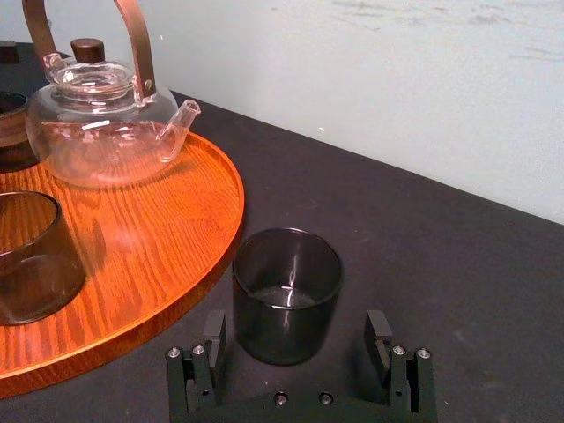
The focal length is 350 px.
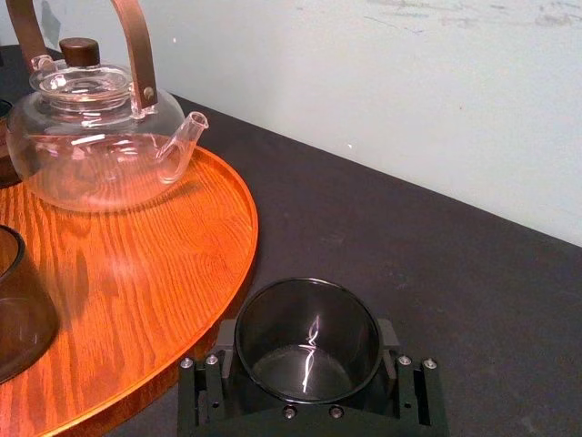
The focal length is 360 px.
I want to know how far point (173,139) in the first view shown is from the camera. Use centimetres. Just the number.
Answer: 32.7
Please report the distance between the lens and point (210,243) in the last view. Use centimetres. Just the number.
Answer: 28.3
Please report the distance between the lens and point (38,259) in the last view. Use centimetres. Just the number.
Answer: 25.5
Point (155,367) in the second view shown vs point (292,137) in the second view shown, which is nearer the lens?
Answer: point (155,367) in the second view shown
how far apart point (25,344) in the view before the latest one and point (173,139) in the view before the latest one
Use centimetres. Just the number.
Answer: 19.8
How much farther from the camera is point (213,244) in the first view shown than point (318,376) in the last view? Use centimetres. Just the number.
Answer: 10.1
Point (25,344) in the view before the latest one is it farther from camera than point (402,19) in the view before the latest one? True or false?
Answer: false
